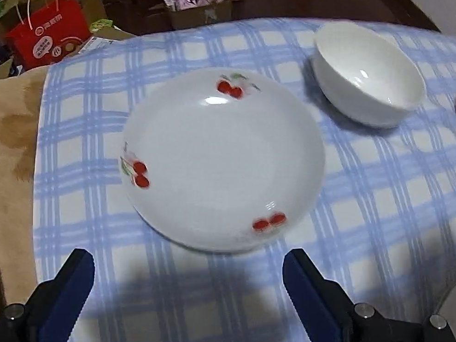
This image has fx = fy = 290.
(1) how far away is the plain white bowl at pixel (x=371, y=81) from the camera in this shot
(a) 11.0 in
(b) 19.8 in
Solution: a
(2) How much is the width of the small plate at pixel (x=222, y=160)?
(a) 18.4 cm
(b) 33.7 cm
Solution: a
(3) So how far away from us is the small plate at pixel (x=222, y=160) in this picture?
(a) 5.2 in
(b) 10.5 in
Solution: b
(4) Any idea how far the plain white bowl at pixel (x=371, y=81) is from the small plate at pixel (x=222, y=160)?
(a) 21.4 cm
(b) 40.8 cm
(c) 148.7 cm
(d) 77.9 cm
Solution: a
